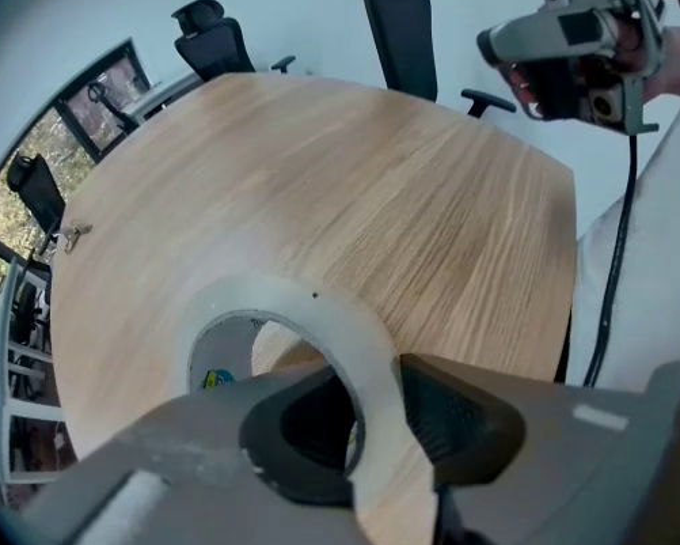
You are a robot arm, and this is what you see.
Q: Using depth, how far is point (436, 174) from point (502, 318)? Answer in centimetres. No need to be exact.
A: ~17 centimetres
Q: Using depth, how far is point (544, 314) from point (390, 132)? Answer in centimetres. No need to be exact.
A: ~30 centimetres
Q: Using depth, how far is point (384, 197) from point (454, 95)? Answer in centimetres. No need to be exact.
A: ~109 centimetres
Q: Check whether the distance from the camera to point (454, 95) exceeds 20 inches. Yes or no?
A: yes
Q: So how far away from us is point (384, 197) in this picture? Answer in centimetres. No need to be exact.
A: 20 centimetres from the camera.
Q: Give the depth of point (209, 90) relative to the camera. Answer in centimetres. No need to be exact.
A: It's about 50 centimetres away.
